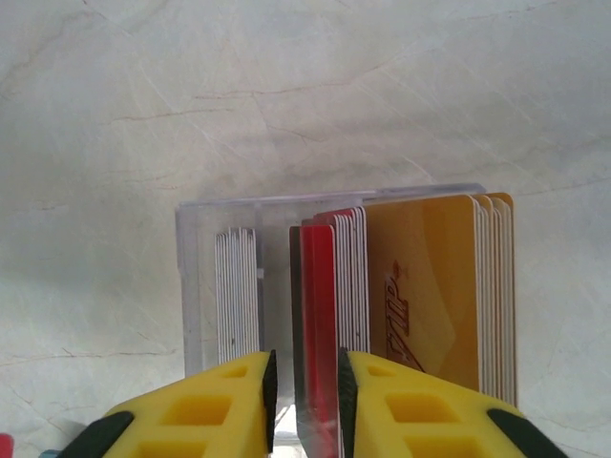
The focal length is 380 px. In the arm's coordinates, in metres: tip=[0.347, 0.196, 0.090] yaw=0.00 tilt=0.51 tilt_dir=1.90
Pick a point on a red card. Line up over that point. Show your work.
Red card: at (321, 323)
Going straight down, the gripper lands at: (316, 354)
Error right in the image ~ 0.002 m
Error up in the image ~ 0.009 m
Image right, in the arm's axes = (cos(yaw), sin(yaw)) = (cos(0.00), sin(0.00)) = (1.000, 0.000)
Image up, in the arm's axes = (-sin(yaw), cos(yaw)) = (0.000, 1.000)
Move = error right * image right + error up * image up = 0.002 * (1.000, 0.000) + 0.009 * (0.000, 1.000) = (0.002, 0.009) m
New position = tip + move = (0.347, 0.196) + (0.002, 0.009) = (0.349, 0.205) m
Distance to move = sqrt(0.002**2 + 0.009**2) = 0.009 m
Lined up already (within 0.02 m)? 0.009 < 0.02, so yes
